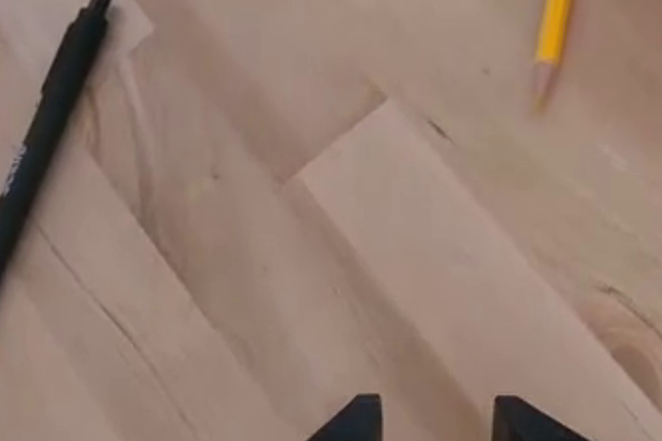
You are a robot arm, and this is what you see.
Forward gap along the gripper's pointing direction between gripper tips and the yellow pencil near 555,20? 13.1 centimetres in the pointing direction.
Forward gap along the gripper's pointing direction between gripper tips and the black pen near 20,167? 13.1 centimetres in the pointing direction.
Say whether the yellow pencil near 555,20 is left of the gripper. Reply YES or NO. NO.
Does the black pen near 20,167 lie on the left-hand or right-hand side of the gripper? Hmm, left.
